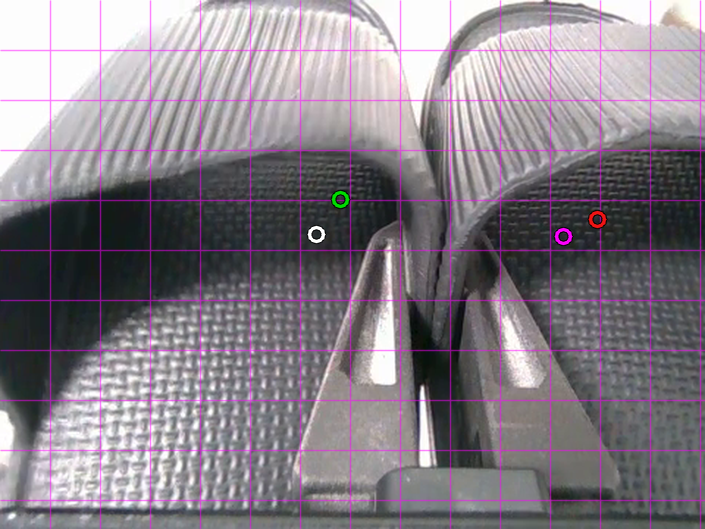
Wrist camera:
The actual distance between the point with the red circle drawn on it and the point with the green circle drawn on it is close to 7 centimeters.
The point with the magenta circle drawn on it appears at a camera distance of 11 centimeters.
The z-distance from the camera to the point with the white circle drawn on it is 13 centimeters.
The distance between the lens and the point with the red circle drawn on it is 12 centimeters.
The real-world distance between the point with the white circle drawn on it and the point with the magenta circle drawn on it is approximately 6 centimeters.
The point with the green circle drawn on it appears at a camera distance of 13 centimeters.
